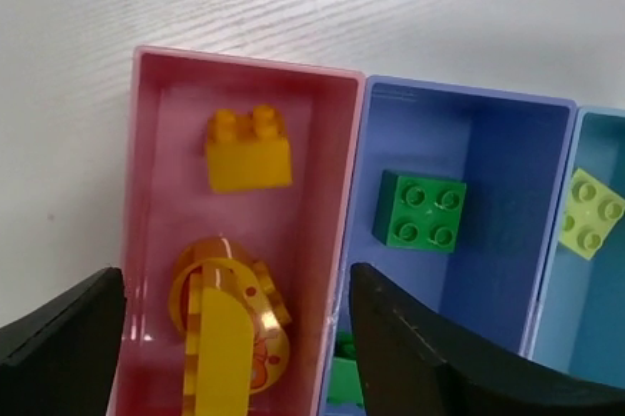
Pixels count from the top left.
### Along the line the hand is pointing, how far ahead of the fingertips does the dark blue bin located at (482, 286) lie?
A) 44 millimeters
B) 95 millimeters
A

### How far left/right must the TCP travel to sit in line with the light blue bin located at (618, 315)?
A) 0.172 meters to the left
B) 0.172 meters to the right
B

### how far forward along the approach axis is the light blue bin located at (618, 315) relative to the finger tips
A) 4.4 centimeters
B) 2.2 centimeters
A

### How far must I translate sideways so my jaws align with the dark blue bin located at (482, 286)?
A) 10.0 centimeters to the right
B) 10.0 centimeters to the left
A

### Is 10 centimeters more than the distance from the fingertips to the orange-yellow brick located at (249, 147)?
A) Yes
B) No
A

